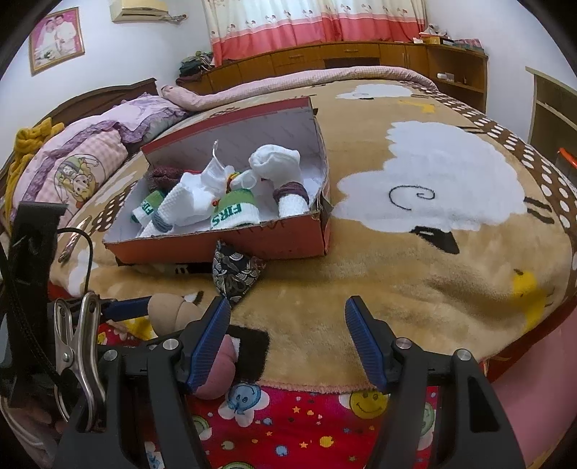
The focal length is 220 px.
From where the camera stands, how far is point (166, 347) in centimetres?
7.0

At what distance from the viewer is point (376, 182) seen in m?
0.229

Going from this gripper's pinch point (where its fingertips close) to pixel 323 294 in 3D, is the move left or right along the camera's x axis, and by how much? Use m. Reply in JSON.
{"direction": "right", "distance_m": 0.025}

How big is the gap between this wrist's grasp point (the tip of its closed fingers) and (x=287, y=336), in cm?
3.9

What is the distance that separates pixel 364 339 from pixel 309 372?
69 mm

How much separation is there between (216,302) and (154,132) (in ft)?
4.059

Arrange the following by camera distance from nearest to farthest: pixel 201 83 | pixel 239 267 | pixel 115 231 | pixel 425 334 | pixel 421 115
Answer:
pixel 425 334 < pixel 239 267 < pixel 115 231 < pixel 421 115 < pixel 201 83

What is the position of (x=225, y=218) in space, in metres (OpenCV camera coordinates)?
(-0.058, -0.022, 0.194)

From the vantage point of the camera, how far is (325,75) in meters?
0.907

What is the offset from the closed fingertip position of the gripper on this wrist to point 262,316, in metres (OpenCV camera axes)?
(-0.021, 0.020, 0.035)

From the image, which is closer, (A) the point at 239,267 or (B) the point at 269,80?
(A) the point at 239,267

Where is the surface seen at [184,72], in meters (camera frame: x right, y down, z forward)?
(-1.235, -2.019, 1.828)

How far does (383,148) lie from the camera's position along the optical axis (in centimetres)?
27.0

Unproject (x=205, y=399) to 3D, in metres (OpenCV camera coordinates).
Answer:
(-0.064, 0.120, 0.130)

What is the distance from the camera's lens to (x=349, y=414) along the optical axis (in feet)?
0.349

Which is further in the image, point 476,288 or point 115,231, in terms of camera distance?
point 115,231

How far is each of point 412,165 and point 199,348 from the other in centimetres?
28.6

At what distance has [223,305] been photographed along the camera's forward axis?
10.8 centimetres

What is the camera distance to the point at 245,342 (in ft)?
0.513

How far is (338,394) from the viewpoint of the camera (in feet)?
0.388

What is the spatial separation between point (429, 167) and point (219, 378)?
311 millimetres

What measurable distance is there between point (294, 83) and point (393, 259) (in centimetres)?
115.6

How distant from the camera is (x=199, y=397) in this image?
11.7 centimetres

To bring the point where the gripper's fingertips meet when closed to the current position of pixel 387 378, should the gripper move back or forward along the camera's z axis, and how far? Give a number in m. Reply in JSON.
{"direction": "back", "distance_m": 0.067}

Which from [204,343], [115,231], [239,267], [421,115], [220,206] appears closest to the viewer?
[204,343]

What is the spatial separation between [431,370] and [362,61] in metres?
2.562

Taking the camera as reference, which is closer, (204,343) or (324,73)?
(204,343)
